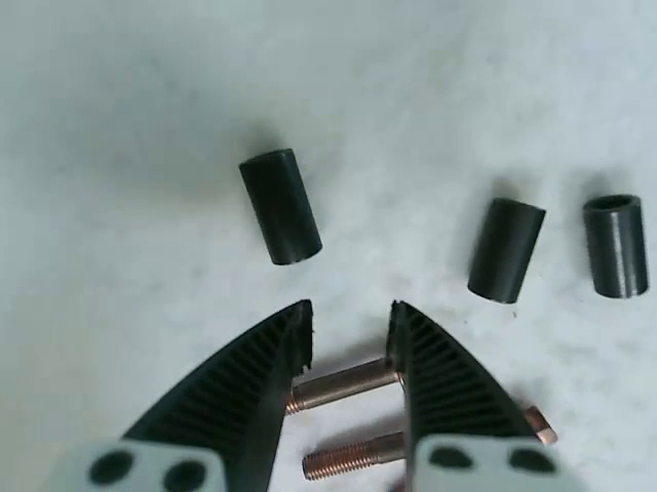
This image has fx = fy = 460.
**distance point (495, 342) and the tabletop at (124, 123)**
157 mm

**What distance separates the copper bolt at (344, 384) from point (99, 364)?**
89 mm

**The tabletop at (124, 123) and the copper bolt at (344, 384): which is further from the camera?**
the copper bolt

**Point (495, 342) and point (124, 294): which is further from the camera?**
point (495, 342)

